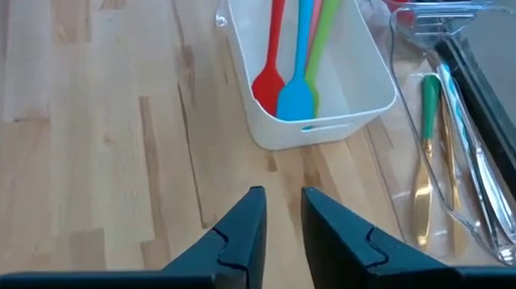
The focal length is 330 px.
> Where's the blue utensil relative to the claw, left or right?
right
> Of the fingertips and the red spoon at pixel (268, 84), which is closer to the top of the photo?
the red spoon at pixel (268, 84)
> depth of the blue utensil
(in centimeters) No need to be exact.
35 cm
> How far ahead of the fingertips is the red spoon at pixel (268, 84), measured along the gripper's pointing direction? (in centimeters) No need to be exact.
26 cm
